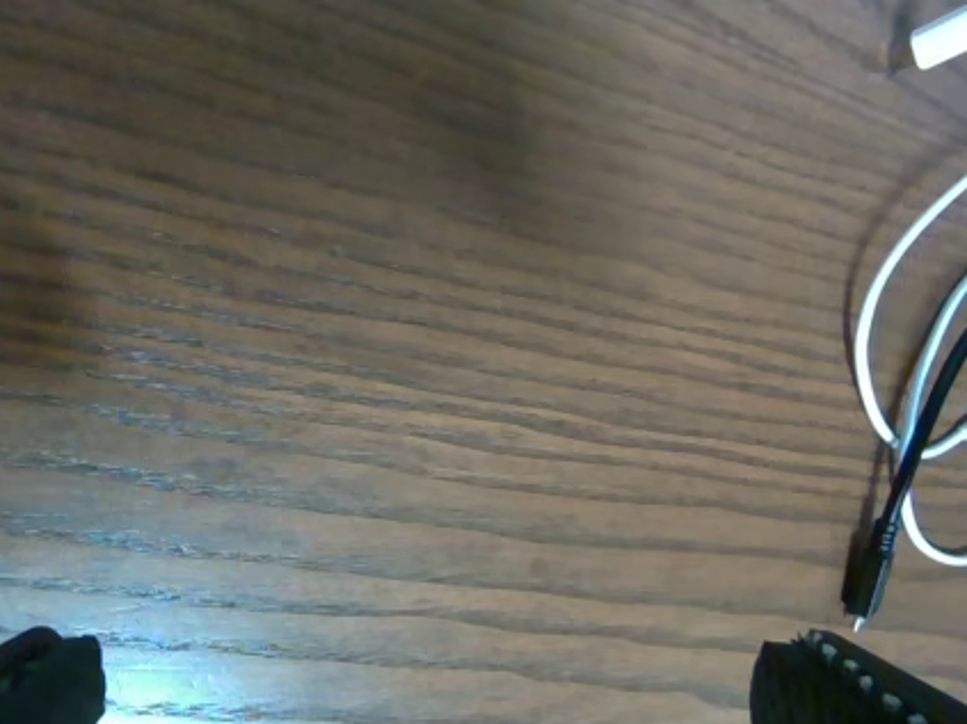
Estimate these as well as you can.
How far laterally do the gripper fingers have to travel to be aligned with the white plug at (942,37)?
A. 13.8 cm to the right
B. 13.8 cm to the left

A

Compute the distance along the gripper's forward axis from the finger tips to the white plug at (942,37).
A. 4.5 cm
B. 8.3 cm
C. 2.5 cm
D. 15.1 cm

D

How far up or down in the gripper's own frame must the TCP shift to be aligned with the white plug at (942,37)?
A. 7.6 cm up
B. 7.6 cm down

A

